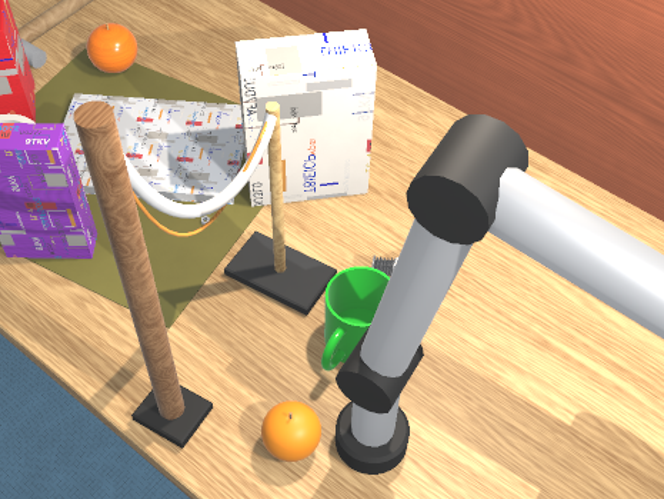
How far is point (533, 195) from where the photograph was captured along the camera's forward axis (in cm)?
54.3

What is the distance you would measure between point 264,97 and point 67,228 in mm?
269

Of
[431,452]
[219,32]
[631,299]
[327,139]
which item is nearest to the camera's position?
[631,299]

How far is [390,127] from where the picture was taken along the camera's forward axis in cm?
120.2

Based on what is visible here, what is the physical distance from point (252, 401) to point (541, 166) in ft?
1.63

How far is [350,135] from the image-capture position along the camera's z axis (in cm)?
103.9

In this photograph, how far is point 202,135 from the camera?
1.16 meters

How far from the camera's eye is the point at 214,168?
1128 mm

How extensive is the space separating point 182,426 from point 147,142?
0.41 metres

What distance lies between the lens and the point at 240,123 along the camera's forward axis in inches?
46.37

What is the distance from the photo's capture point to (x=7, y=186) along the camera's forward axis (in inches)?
37.60

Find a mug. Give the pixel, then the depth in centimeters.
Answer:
[351,305], 100.9 centimeters

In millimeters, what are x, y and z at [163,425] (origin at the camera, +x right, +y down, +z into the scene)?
(-173, 180, 910)

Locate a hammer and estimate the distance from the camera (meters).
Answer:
(77, 3), 1.326 meters

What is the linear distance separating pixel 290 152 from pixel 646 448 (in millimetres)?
506

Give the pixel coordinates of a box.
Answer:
(30, 189)

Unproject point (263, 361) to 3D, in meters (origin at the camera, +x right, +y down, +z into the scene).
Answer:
(-0.075, 0.122, 0.976)

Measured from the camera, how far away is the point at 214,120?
1.18 m

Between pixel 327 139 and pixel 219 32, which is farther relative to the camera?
pixel 219 32
